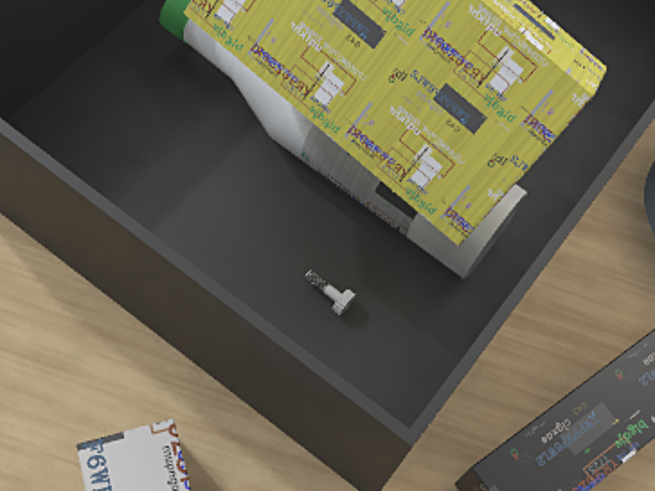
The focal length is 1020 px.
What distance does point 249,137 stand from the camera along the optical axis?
24.09 inches

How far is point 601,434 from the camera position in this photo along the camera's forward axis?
51.6 centimetres

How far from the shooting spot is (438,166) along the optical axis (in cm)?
47.4

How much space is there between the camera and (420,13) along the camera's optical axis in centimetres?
45.2

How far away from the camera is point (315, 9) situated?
1.536 feet

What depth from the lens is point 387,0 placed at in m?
0.46

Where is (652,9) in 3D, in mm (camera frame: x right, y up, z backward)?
(223, 162, -685)

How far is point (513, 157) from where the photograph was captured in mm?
460

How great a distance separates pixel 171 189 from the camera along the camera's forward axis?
593 millimetres

